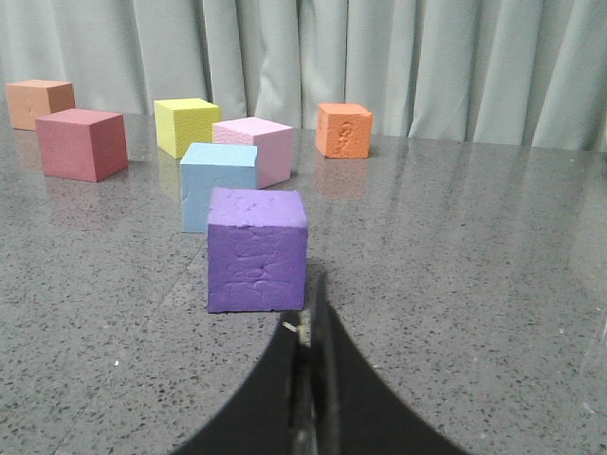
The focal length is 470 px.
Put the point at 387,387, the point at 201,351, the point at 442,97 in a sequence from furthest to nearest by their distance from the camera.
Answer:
1. the point at 442,97
2. the point at 201,351
3. the point at 387,387

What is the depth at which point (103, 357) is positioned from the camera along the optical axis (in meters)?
0.244

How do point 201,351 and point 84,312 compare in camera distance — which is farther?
point 84,312

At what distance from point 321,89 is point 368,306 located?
509 millimetres

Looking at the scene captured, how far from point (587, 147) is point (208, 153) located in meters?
0.623

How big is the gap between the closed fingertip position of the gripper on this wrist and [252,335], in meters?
0.157

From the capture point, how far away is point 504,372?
251 millimetres

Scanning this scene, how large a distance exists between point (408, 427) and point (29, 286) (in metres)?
0.299

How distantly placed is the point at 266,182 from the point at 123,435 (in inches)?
12.69

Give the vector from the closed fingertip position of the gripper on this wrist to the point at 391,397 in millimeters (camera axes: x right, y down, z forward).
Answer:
(12, -3, -41)

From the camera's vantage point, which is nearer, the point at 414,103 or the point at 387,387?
the point at 387,387

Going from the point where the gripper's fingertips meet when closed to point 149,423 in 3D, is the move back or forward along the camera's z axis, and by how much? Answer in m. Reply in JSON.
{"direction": "forward", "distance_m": 0.091}

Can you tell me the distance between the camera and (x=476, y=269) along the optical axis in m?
0.354

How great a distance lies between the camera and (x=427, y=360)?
0.838ft

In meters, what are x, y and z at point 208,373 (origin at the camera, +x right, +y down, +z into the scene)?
(-0.047, 0.080, 0.237)

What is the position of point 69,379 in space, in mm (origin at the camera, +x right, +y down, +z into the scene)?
(-112, 79, 229)

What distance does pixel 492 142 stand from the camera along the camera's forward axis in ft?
2.420

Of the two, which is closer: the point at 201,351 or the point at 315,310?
the point at 315,310

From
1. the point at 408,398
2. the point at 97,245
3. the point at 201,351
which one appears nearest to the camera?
the point at 408,398

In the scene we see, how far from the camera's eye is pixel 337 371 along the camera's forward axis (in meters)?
0.083

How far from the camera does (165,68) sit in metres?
0.748

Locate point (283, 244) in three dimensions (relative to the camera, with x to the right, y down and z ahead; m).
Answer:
(-0.010, 0.016, 0.271)

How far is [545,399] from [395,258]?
14.9 centimetres

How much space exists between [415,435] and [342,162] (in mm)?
541

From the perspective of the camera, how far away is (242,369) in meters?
0.241

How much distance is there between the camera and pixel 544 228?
0.433 metres

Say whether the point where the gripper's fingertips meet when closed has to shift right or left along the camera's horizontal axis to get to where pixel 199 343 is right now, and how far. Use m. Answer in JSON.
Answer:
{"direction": "left", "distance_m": 0.059}
